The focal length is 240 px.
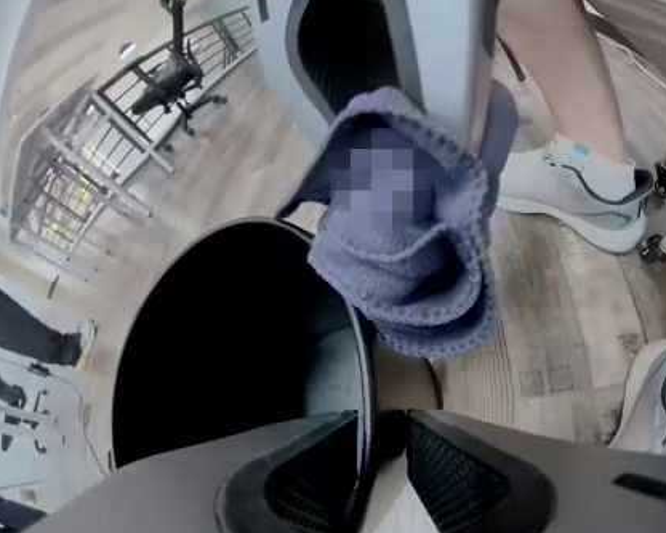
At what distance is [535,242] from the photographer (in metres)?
0.279

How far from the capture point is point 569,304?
0.719 feet

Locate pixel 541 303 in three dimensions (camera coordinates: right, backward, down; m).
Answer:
(0.270, -0.240, 0.043)

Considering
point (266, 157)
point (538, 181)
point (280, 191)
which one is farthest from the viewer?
point (266, 157)

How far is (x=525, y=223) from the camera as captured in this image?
299 millimetres

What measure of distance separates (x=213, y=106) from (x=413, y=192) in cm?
267.6

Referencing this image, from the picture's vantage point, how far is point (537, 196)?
0.273 meters

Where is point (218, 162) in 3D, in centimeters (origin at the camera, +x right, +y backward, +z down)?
(-51.1, -102.6, -46.0)

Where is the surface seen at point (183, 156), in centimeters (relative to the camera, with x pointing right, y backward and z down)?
(-102.3, -151.5, -75.1)

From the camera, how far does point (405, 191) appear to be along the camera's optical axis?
0.073 metres

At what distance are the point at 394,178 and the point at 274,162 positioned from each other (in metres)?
0.765

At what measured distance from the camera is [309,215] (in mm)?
532

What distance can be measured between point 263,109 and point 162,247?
804 millimetres

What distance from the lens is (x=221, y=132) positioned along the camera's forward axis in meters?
1.298

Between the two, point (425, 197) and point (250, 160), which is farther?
point (250, 160)

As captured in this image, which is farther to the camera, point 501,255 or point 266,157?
point 266,157

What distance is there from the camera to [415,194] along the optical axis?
0.237 ft

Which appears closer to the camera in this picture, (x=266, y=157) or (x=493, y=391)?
(x=493, y=391)

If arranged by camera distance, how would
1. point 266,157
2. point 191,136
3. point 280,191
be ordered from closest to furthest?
1. point 280,191
2. point 266,157
3. point 191,136

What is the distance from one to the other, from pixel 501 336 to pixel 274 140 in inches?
36.02

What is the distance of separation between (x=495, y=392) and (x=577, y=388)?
4.13 inches

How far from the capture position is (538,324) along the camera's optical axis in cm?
23.1

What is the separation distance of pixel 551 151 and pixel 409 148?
320 mm
